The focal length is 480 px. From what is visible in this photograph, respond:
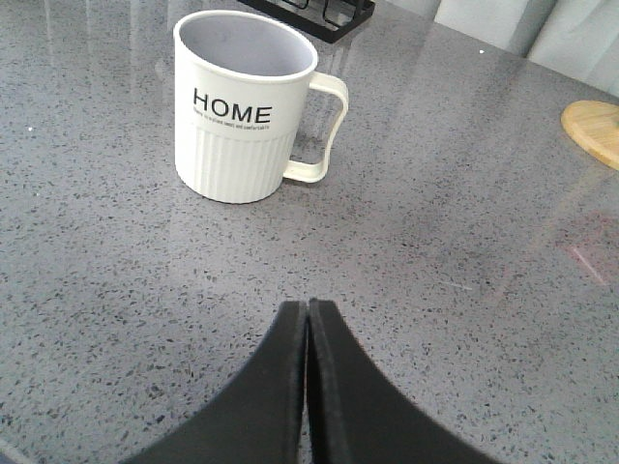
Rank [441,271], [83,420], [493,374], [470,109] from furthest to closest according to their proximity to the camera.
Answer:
1. [470,109]
2. [441,271]
3. [493,374]
4. [83,420]

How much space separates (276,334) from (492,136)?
0.43m

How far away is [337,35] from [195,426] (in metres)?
0.53

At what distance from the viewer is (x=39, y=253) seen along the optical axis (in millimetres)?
257

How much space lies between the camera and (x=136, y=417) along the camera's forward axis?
0.21 metres

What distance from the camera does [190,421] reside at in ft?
0.22

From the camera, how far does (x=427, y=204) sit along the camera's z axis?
0.37m

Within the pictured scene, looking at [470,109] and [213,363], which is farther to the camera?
[470,109]

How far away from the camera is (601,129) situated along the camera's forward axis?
509 mm

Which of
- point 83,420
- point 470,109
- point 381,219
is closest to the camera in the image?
point 83,420

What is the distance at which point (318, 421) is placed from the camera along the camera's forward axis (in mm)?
80

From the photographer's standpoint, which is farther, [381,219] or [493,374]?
[381,219]

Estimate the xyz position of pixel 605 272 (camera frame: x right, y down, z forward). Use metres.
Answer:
(0.223, 0.038, 0.357)

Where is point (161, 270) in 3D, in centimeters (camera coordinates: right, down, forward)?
(-8.1, 2.8, 26.7)

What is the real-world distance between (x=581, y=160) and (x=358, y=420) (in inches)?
19.18

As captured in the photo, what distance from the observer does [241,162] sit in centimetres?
29.0

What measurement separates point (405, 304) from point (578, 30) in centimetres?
49.9

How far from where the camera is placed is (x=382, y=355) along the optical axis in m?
0.26

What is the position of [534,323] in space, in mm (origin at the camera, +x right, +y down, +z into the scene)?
(144, 65, 304)

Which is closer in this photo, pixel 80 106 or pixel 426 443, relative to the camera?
pixel 426 443

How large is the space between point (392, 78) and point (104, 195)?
328 millimetres

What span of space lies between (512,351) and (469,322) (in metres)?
0.03

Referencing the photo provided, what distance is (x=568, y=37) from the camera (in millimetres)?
602
